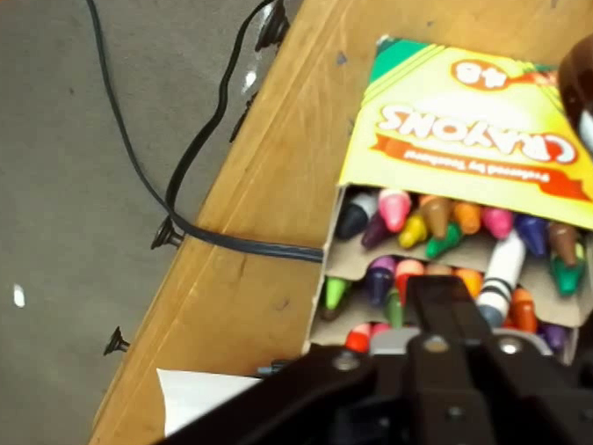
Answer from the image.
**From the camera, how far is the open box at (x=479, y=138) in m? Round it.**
0.19 metres.

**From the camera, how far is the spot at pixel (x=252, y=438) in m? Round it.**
0.10 metres.

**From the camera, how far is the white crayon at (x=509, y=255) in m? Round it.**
0.18 metres.

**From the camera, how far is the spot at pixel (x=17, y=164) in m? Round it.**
1.49 metres.

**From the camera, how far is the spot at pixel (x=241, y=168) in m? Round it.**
0.31 metres.

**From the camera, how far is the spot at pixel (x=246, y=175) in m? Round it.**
0.31 metres.

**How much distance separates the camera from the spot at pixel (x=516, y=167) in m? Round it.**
0.18 metres.

